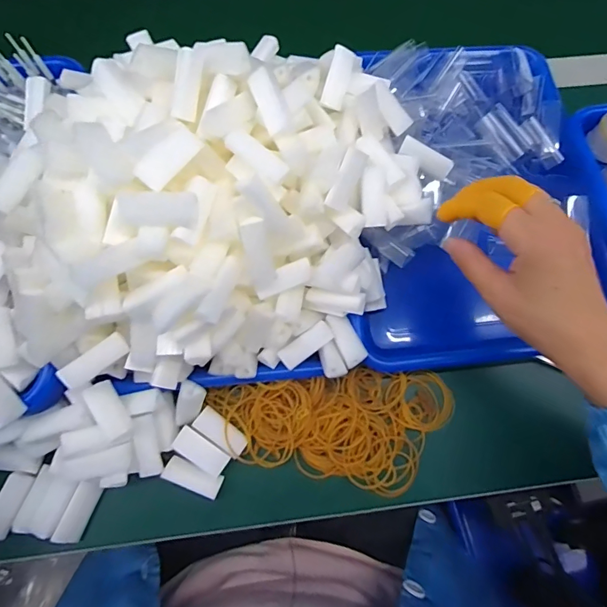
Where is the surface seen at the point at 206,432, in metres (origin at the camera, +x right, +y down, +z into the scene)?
(-0.077, 0.102, 0.359)

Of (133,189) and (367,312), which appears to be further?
(367,312)

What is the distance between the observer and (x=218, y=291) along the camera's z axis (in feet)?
0.939

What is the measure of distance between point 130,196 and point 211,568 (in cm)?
38.1

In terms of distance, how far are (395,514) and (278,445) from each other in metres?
0.264

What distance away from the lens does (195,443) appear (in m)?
0.358

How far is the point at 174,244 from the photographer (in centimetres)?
28.3

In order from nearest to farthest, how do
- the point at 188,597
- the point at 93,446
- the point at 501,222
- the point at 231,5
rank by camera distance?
the point at 501,222 < the point at 93,446 < the point at 188,597 < the point at 231,5

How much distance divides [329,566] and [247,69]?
470 millimetres

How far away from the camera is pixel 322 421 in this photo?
35.8 centimetres

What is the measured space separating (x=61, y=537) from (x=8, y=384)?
0.123 meters

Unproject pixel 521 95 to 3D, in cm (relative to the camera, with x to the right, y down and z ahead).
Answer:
(23.2, -22.1, 41.7)

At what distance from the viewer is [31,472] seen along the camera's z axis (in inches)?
14.55

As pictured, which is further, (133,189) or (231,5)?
(231,5)

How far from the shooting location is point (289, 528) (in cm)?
50.1

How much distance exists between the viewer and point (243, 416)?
37.1cm

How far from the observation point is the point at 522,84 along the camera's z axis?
1.364 ft

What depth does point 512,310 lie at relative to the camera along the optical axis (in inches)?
10.23

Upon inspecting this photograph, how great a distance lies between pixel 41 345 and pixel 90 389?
5.3 centimetres

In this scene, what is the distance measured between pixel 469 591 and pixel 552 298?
354mm

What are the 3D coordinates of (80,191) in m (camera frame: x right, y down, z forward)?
(-0.146, -0.075, 0.285)

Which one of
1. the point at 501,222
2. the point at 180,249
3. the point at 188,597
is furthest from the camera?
the point at 188,597

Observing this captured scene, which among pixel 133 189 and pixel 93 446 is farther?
pixel 93 446
